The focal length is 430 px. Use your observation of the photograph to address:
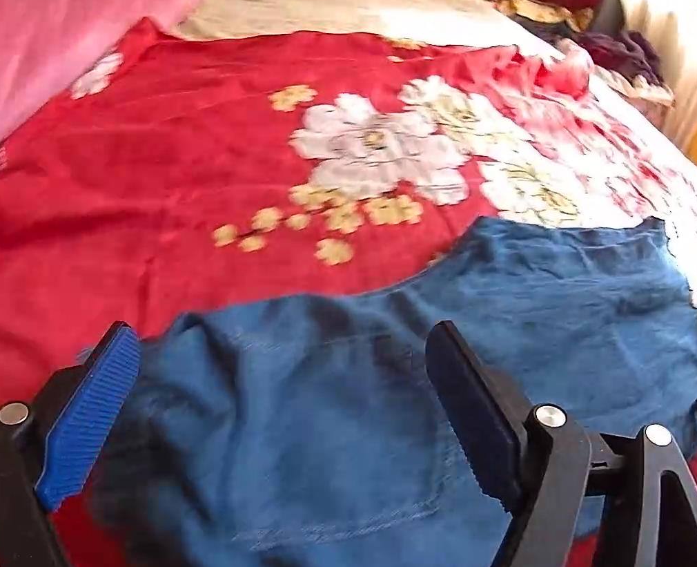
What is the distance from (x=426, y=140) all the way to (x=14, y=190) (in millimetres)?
380

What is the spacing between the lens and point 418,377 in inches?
8.97

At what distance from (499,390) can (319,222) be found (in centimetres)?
24.0

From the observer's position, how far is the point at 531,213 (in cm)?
35.5

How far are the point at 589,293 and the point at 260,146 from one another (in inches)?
11.57

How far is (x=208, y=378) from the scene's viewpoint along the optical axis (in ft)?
0.569

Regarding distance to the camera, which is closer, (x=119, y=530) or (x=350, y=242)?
(x=119, y=530)

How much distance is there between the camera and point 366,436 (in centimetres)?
20.3

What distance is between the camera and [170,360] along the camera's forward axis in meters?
0.171

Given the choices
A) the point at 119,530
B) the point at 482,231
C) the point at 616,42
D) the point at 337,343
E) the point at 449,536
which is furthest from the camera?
the point at 616,42

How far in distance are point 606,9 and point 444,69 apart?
1.723m

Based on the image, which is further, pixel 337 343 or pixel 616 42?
pixel 616 42

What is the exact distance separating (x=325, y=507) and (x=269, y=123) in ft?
1.034

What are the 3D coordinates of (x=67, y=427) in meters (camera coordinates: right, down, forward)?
(-0.053, 0.031, 0.067)

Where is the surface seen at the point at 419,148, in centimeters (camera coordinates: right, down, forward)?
(6.9, -12.5, 38.5)

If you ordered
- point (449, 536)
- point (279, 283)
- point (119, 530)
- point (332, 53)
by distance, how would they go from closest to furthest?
point (119, 530)
point (449, 536)
point (279, 283)
point (332, 53)

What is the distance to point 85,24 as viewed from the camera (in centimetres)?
38.4

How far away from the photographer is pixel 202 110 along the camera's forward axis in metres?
0.344

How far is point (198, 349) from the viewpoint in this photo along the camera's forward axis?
0.591ft

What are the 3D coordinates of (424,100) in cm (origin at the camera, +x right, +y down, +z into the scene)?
(9.6, -21.0, 46.4)

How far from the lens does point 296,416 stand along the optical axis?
0.665 feet

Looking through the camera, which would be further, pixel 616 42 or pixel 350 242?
pixel 616 42

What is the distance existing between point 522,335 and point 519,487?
0.209m
